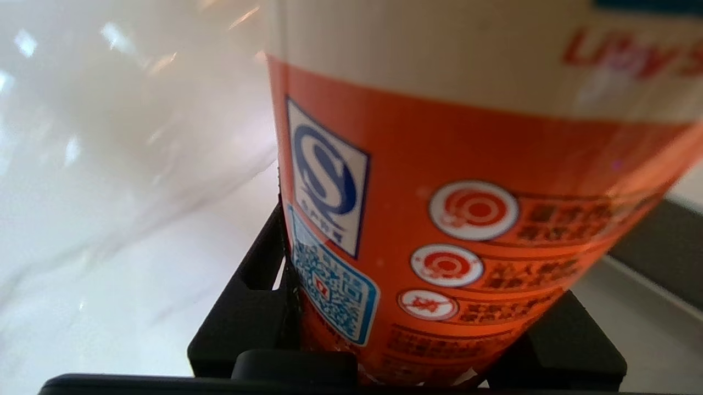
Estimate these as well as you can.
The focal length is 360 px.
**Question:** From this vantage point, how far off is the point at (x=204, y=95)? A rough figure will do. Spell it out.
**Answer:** Fourteen inches

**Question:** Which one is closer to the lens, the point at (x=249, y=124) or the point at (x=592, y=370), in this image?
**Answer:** The point at (x=592, y=370)

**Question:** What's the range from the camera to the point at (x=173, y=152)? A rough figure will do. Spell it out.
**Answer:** Fourteen inches

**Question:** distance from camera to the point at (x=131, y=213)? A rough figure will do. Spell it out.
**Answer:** Fourteen inches

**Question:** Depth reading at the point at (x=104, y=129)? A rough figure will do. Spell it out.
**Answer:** Twelve inches

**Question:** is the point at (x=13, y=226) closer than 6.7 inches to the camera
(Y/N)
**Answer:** N

